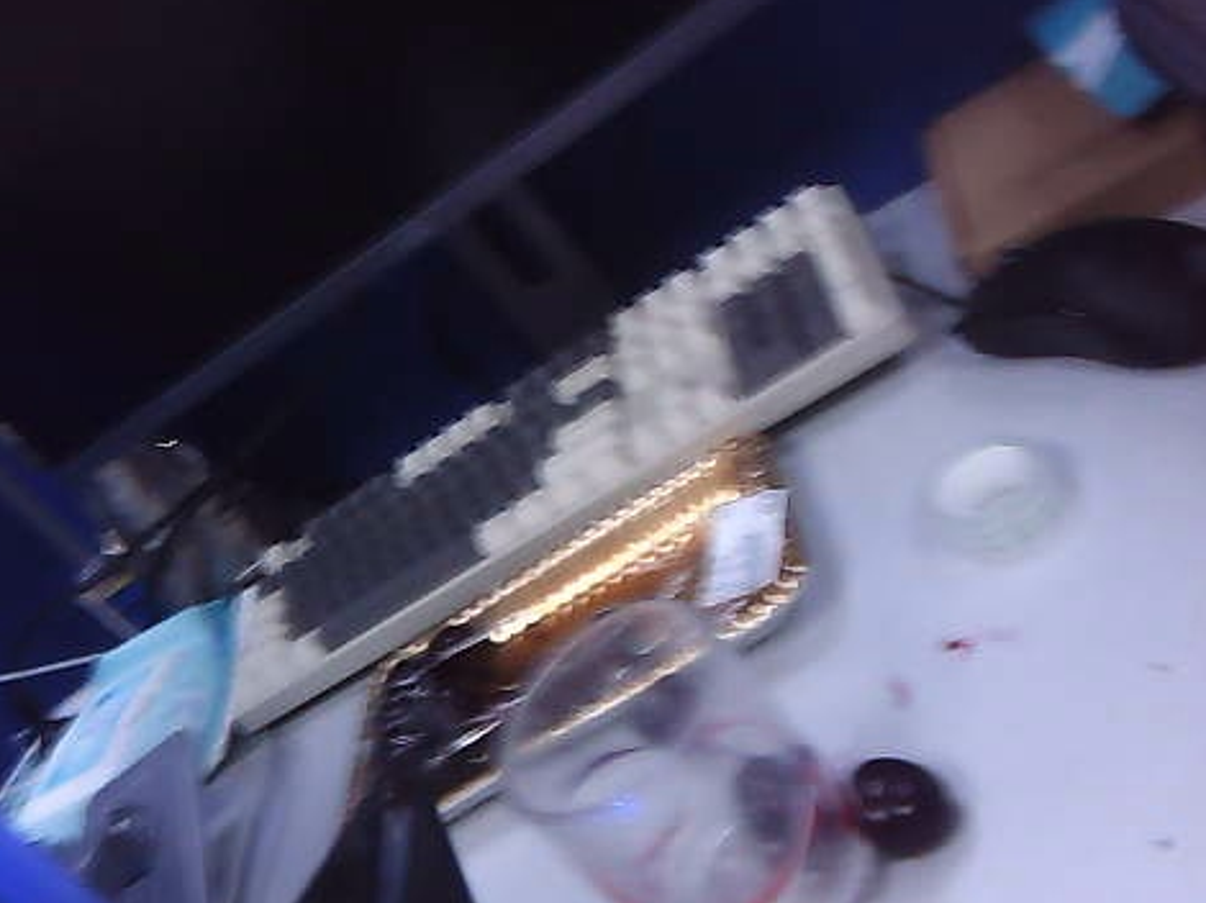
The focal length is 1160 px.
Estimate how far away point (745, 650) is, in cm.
45.8
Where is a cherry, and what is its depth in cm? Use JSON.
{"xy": [904, 804], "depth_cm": 33.5}
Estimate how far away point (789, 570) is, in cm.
44.7
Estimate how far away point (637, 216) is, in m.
0.72
